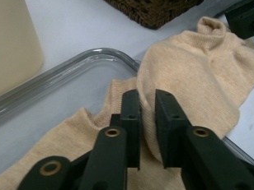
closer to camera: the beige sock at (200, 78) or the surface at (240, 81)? The beige sock at (200, 78).
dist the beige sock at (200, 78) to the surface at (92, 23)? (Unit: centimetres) Roughly 12.8 centimetres.
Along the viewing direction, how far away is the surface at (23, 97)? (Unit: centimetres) Roughly 13.3 centimetres.
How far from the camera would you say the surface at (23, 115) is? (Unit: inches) Roughly 5.0 inches.
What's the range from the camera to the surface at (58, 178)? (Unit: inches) Roughly 2.0 inches.
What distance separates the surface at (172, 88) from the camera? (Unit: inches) Roughly 4.3 inches.
